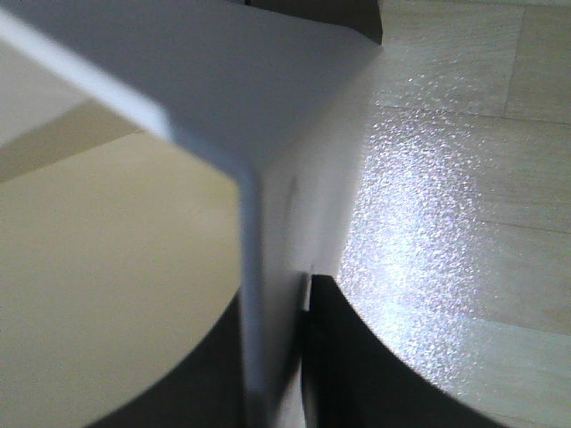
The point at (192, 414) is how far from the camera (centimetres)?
6.1 cm.
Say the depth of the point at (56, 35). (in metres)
0.067 m.
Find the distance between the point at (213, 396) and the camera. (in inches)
2.6 in.
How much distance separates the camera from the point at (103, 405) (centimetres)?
22.0 cm.
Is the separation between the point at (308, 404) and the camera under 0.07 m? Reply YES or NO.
NO.
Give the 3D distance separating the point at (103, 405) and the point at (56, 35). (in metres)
0.207 m.
